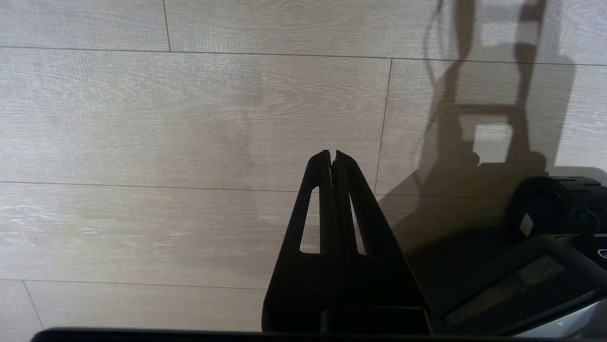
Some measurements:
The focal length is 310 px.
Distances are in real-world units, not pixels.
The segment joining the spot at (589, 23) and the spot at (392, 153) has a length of 277 mm.
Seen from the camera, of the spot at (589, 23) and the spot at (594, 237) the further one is the spot at (589, 23).
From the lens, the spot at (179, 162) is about 460 mm away.
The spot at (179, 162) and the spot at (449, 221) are 428 mm apart.
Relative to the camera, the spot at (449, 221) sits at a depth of 490 mm.
